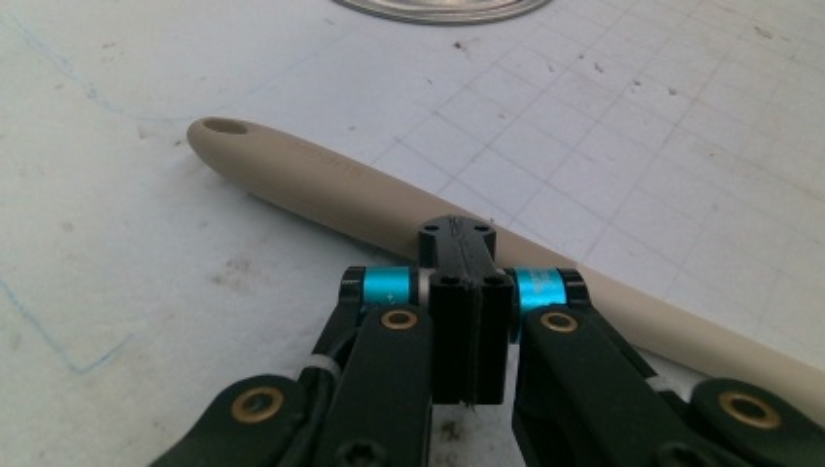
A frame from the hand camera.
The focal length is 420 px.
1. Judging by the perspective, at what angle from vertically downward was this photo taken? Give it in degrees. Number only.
32
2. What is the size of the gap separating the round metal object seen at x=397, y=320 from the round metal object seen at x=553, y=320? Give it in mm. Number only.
22
